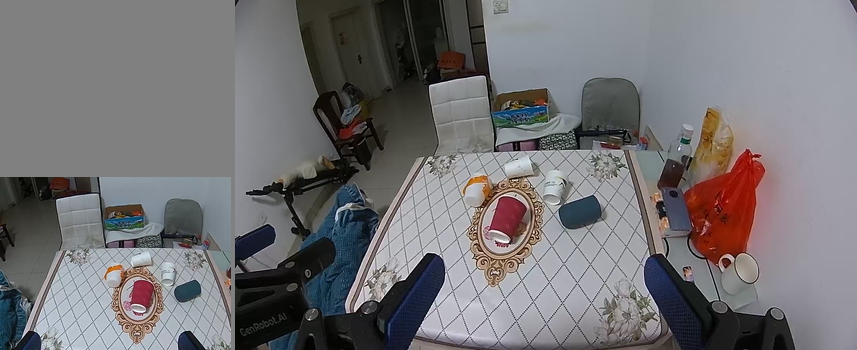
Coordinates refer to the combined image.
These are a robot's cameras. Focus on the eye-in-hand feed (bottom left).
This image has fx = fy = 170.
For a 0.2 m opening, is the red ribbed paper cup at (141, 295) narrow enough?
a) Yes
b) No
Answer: a
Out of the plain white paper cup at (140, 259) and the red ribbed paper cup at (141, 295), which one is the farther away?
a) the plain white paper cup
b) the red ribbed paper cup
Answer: a
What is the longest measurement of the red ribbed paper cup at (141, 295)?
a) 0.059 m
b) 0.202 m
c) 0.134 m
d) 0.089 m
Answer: c
